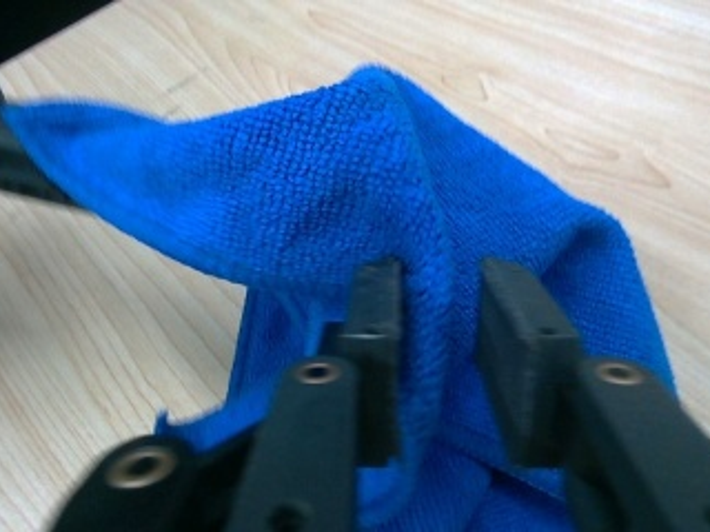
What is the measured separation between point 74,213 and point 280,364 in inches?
6.27

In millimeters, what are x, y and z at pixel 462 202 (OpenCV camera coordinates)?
(28, -16, 123)

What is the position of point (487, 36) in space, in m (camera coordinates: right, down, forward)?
(0.078, -0.135, 0.276)

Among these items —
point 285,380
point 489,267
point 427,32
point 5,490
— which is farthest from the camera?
point 427,32

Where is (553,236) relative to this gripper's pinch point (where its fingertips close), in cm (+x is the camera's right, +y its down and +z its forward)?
(3.5, -1.5, 1.6)

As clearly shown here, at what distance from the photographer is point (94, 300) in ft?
0.760

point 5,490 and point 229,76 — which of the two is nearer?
point 5,490

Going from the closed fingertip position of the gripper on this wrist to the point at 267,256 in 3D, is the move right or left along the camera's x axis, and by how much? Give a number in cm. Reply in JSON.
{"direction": "left", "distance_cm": 3.8}

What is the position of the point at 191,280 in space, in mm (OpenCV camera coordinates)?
(-73, 7, 225)

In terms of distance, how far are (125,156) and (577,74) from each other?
0.722 ft

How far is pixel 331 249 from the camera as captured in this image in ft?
0.359

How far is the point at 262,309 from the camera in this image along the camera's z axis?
196 millimetres

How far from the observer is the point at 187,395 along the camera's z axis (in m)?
0.194

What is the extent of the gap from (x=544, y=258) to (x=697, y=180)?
0.123 metres

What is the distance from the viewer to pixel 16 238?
0.267 m

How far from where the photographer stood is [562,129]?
224 mm

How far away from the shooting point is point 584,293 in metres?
0.138

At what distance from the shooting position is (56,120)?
0.147 metres

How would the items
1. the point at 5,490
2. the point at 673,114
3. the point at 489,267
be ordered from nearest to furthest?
the point at 489,267, the point at 5,490, the point at 673,114

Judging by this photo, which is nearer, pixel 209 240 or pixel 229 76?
pixel 209 240

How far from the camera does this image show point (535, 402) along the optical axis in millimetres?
72

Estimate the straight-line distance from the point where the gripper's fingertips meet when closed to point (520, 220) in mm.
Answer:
37

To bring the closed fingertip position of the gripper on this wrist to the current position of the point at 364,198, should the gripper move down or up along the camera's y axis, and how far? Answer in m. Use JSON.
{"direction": "up", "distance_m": 0.021}

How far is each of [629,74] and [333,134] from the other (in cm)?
21.0

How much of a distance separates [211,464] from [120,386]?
0.162 meters

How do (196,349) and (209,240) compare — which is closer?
(209,240)
